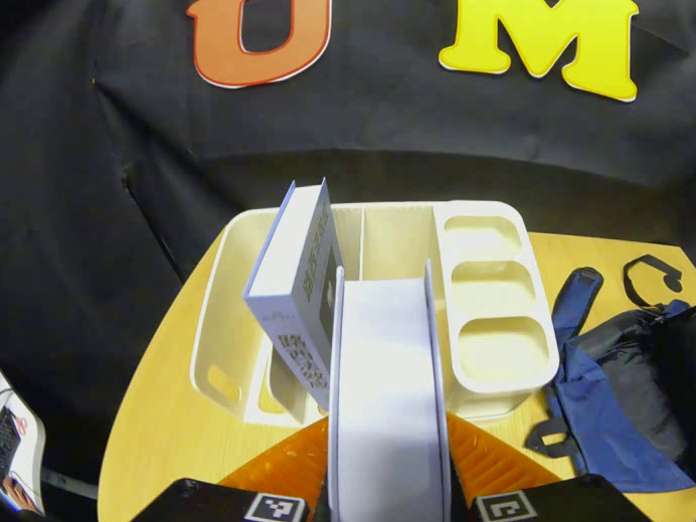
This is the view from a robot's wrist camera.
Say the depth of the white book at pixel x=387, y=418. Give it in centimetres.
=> 10.4 centimetres
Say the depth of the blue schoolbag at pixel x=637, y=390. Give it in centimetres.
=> 25.9 centimetres
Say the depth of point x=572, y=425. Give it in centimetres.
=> 24.8 centimetres
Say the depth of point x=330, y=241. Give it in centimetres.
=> 30.3 centimetres
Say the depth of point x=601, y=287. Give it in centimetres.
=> 43.2 centimetres
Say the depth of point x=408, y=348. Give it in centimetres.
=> 13.1 centimetres
